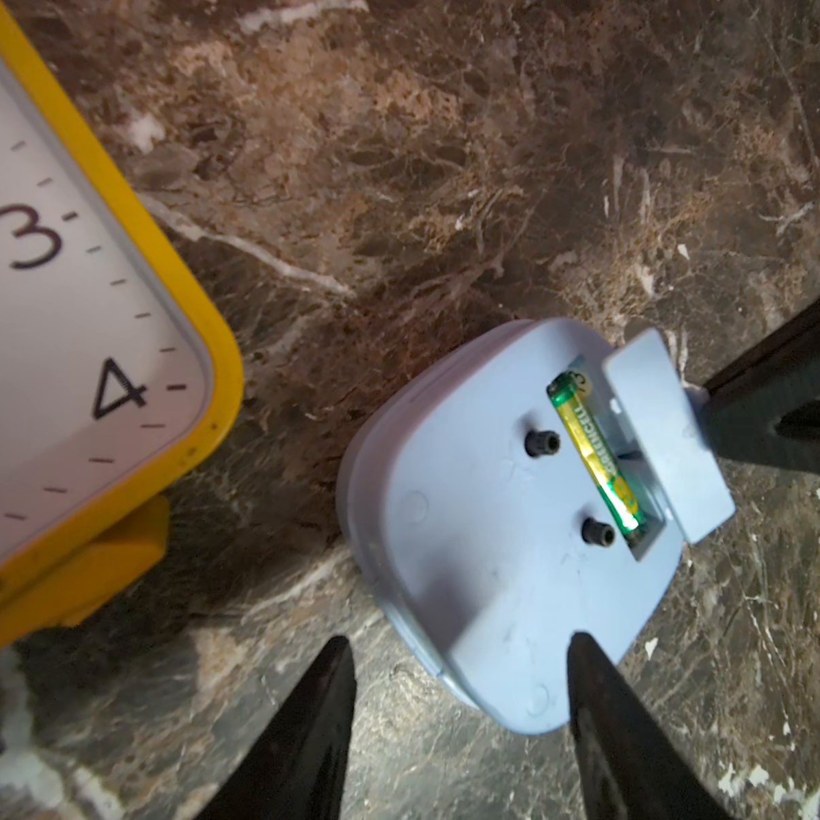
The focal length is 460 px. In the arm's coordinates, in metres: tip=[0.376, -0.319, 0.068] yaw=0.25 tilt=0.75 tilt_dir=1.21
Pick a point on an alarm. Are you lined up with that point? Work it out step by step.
Alarm: pixel (495, 567)
Spot straight below the gripper: (436, 641)
Error right in the picture ≈ 0.015 m
Error up in the picture ≈ 0.014 m
Picture right, in the arm's axes = (cos(yaw), sin(yaw)) = (cos(0.25), sin(0.25)) = (0.969, 0.247)
Picture up, in the arm's axes = (-sin(yaw), cos(yaw)) = (-0.247, 0.969)
Move = error right × picture right + error up × picture up = 0.015 × (0.969, 0.247) + 0.014 × (-0.247, 0.969) = (0.011, 0.017) m
Goal = tip + move = (0.376, -0.319) + (0.011, 0.017) = (0.387, -0.302) m
Length of the move = √(0.011² + 0.017²) = 0.02025 m
Lined up (within 0.02 m)? 0.02025 ≥ 0.02, so no
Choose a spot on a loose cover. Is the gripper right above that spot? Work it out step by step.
Loose cover: pixel (665, 432)
Spot straight below the gripper: (436, 641)
Error right in the picture ≈ 0.057 m
Error up in the picture ≈ 0.044 m
Picture right, in the arm's axes = (cos(yaw), sin(yaw)) = (cos(0.25), sin(0.25)) = (0.969, 0.247)
Picture up, in the arm's axes = (-sin(yaw), cos(yaw)) = (-0.247, 0.969)
Move = error right × picture right + error up × picture up = 0.057 × (0.969, 0.247) + 0.044 × (-0.247, 0.969) = (0.044, 0.057) m
Goal = tip + move = (0.376, -0.319) + (0.044, 0.057) = (0.420, -0.262) m
Length of the move = √(0.044² + 0.057²) = 0.072 m
Lined up (within 0.02 m)? 0.072 ≥ 0.02, so no
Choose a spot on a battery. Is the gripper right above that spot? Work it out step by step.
Battery: pixel (594, 447)
Spot straight below the gripper: (436, 641)
Error right in the picture ≈ 0.047 m
Error up in the picture ≈ 0.041 m
Picture right, in the arm's axes = (cos(yaw), sin(yaw)) = (cos(0.25), sin(0.25)) = (0.969, 0.247)
Picture up, in the arm's axes = (-sin(yaw), cos(yaw)) = (-0.247, 0.969)
Move = error right × picture right + error up × picture up = 0.047 × (0.969, 0.247) + 0.041 × (-0.247, 0.969) = (0.035, 0.051) m
Goal = tip + move = (0.376, -0.319) + (0.035, 0.051) = (0.411, -0.268) m
Length of the move = √(0.035² + 0.051²) = 0.062 m
Lined up (within 0.02 m)? 0.062 ≥ 0.02, so no
